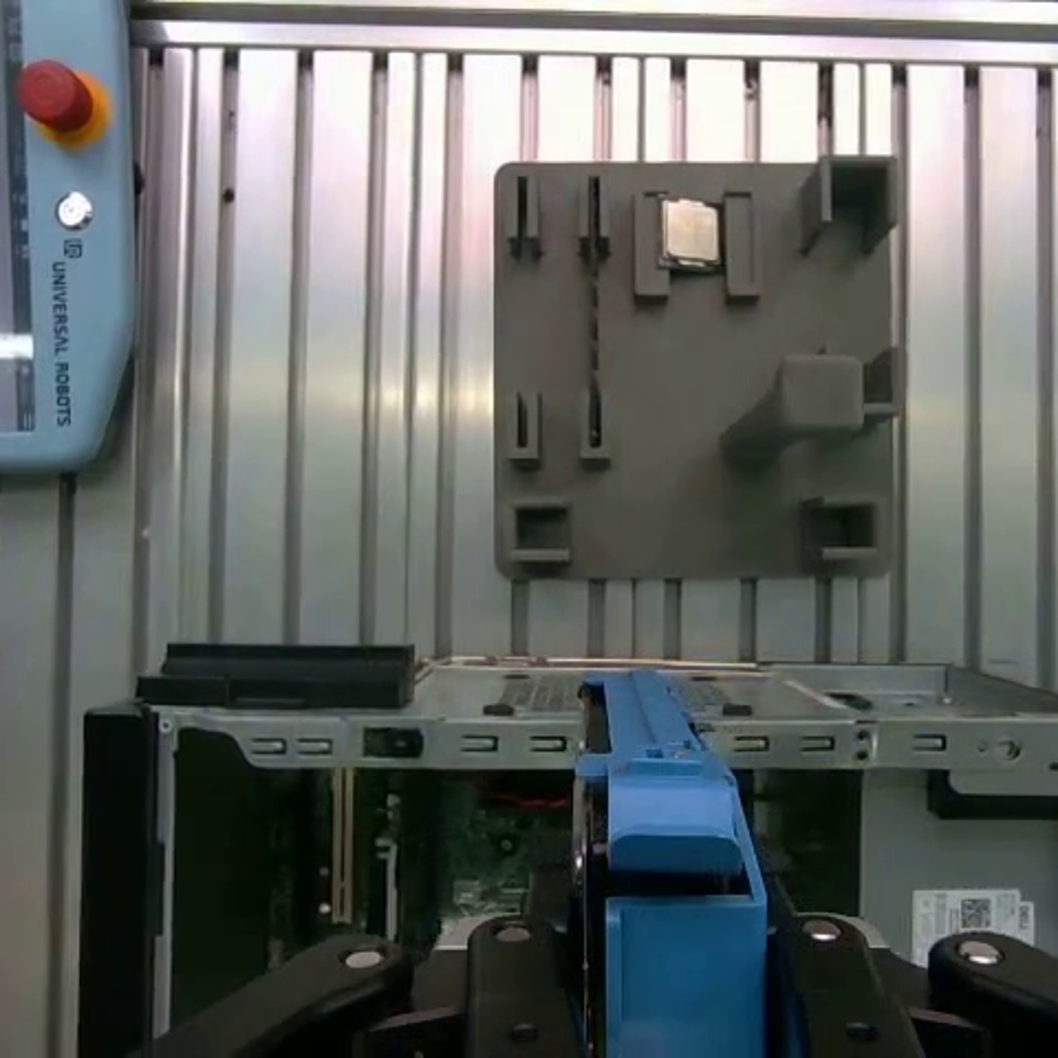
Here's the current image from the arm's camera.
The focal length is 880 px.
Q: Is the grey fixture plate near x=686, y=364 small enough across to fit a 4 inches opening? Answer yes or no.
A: No.
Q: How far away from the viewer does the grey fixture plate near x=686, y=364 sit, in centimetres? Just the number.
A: 45.4
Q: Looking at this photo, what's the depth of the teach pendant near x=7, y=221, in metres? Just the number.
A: 0.426
